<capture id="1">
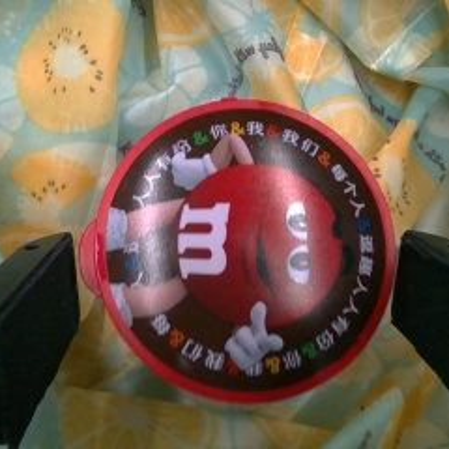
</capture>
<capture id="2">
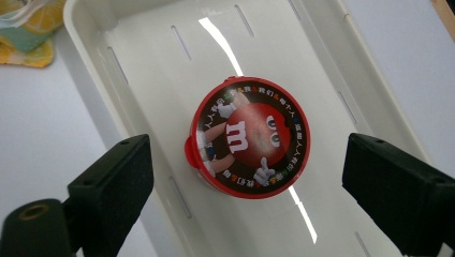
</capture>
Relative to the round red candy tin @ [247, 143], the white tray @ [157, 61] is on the left in the image.
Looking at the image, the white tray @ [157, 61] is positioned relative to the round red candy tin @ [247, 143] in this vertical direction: up.
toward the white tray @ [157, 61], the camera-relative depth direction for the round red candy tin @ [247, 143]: farther
